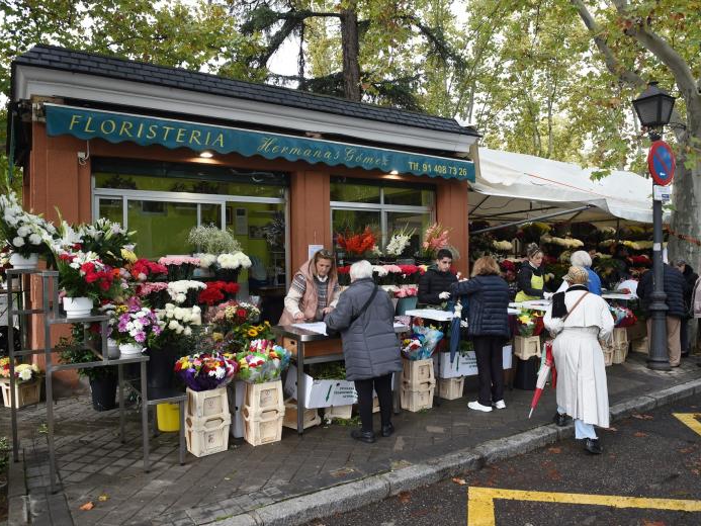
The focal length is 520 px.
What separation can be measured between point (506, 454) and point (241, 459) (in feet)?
7.81

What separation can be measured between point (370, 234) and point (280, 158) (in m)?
1.78

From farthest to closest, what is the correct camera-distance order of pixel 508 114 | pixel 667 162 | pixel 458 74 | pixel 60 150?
pixel 508 114, pixel 458 74, pixel 667 162, pixel 60 150

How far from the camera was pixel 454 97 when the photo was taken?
26704mm

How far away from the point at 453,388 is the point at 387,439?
5.39 ft

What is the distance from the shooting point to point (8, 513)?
361 centimetres

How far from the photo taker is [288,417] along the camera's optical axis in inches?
208

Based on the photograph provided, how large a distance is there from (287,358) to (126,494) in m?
1.79

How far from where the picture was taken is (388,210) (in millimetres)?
9302

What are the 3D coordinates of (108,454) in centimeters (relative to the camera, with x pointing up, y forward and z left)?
(-170, 467, 214)

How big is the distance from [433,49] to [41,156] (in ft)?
41.3

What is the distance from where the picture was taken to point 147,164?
7127mm

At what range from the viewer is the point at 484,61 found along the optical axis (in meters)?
23.5

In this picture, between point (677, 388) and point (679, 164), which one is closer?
point (677, 388)

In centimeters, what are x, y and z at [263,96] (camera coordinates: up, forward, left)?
(239, 749, 125)

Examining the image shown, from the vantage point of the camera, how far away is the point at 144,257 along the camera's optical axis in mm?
7057

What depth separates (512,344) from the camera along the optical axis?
270 inches

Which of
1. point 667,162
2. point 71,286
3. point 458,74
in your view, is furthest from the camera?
point 458,74

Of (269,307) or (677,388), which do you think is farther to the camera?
(269,307)

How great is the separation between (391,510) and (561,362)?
2286 millimetres

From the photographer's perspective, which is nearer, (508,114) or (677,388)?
(677,388)

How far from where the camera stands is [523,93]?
79.1ft

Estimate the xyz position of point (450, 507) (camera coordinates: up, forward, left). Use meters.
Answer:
(-1.79, 3.78, -0.74)
